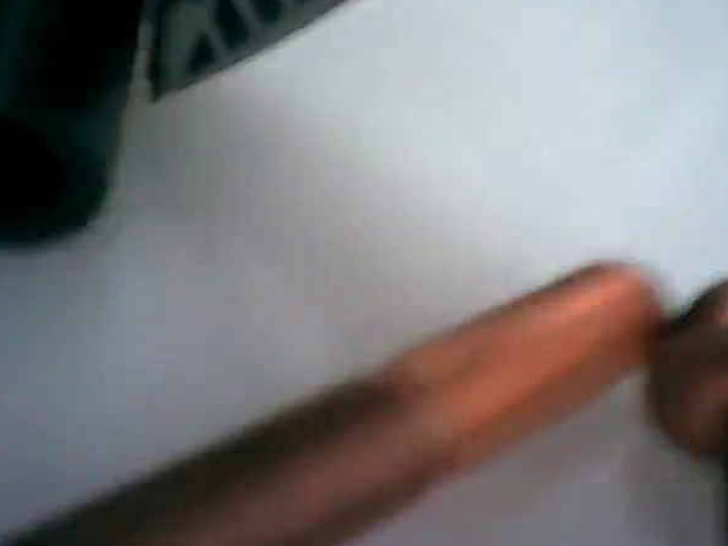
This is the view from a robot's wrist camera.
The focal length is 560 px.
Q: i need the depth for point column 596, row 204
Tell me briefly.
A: The camera sees point column 596, row 204 at a depth of 4.8 inches.
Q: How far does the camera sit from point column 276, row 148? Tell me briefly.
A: The distance between the lens and point column 276, row 148 is 4.3 inches.
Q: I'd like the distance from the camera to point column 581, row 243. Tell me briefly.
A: The z-distance from the camera to point column 581, row 243 is 5.0 inches.
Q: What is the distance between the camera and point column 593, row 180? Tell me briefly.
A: In camera coordinates, point column 593, row 180 has a depth of 4.7 inches.
